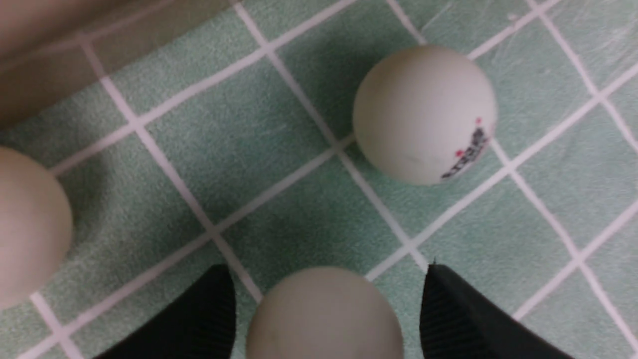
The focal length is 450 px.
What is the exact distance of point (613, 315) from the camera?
159 mm

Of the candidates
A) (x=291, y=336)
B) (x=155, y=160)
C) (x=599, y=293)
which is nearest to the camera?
(x=291, y=336)

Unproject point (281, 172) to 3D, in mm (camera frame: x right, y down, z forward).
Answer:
(-12, -4, 142)

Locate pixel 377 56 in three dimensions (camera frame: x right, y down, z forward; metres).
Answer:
(0.019, -0.045, 0.156)

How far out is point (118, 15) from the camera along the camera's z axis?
5.14 inches

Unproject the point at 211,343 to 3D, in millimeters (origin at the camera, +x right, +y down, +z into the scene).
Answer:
(-23, 33, 94)

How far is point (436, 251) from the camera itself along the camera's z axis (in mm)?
148

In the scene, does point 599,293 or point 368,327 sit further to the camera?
point 599,293

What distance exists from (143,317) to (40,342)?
2.6cm

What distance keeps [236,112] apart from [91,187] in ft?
0.155

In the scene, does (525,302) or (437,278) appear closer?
(437,278)

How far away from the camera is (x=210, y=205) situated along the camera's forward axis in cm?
13.6

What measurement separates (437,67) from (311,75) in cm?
4.5

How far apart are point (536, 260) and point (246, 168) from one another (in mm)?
103

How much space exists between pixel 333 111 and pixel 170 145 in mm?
53

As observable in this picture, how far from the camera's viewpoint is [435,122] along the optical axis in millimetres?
117

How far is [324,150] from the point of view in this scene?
146 millimetres

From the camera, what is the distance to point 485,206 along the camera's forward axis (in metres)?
0.155

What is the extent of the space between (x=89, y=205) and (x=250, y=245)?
0.154 feet

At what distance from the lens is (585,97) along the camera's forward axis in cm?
17.1

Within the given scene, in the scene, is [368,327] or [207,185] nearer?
[368,327]

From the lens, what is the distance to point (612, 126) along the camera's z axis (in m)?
0.172

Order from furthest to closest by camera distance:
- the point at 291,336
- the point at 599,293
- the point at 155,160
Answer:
1. the point at 599,293
2. the point at 155,160
3. the point at 291,336
